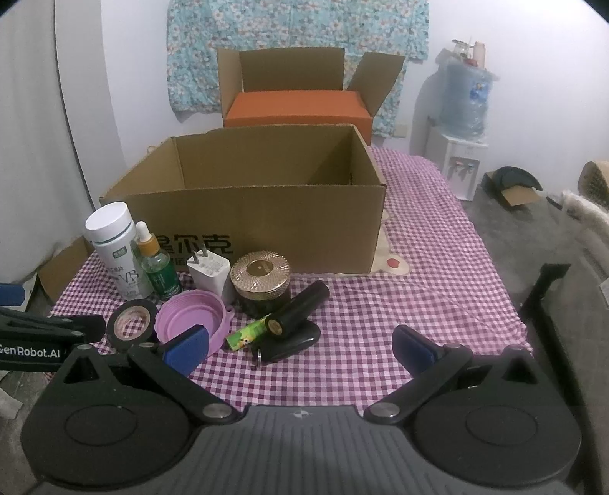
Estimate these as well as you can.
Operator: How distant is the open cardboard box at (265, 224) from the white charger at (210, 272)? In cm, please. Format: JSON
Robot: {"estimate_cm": 7.1}
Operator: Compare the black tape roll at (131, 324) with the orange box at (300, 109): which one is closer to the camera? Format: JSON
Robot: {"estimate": "black tape roll"}
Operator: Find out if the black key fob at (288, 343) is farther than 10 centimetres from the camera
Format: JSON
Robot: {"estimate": true}
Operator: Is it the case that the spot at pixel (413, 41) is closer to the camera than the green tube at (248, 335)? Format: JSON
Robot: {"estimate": false}
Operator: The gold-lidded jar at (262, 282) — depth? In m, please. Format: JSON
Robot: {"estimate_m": 0.256}
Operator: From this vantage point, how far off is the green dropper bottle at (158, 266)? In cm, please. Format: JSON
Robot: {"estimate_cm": 26.0}
